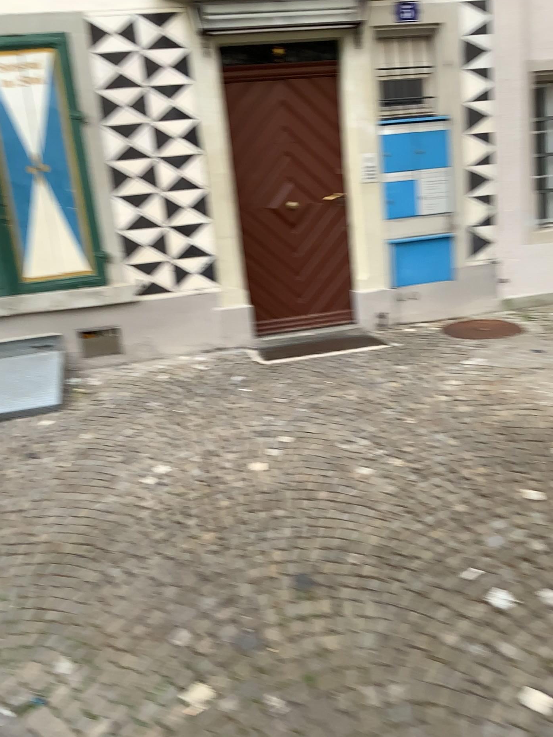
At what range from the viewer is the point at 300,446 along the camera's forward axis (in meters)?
3.52

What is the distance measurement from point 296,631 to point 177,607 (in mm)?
472

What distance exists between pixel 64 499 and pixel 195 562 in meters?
1.01

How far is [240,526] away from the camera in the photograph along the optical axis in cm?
282

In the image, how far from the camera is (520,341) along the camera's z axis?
4.93 m

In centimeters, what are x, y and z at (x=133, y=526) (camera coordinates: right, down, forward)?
(-66, 73, 293)

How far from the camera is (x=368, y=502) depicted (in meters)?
2.89

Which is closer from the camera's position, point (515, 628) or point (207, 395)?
point (515, 628)

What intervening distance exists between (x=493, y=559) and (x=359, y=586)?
0.52 meters

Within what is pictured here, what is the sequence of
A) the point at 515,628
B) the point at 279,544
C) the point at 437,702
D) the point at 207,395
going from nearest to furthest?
the point at 437,702 → the point at 515,628 → the point at 279,544 → the point at 207,395

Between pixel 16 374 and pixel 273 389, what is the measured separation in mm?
2010

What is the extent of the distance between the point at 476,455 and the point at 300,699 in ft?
5.60

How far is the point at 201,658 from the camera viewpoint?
209 cm

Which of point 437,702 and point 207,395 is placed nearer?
point 437,702

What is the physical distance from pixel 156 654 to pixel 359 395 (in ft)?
7.76

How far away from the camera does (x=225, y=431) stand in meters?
3.85

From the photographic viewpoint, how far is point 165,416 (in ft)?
13.9

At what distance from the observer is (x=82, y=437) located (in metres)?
4.05

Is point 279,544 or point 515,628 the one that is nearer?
point 515,628

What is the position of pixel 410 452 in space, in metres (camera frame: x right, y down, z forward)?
(0.69, 0.43, 3.31)

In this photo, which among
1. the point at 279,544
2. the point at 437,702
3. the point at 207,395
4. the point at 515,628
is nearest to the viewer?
the point at 437,702

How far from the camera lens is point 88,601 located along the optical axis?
8.02 feet

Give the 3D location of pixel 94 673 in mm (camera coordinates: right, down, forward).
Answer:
(-598, 999, 2090)
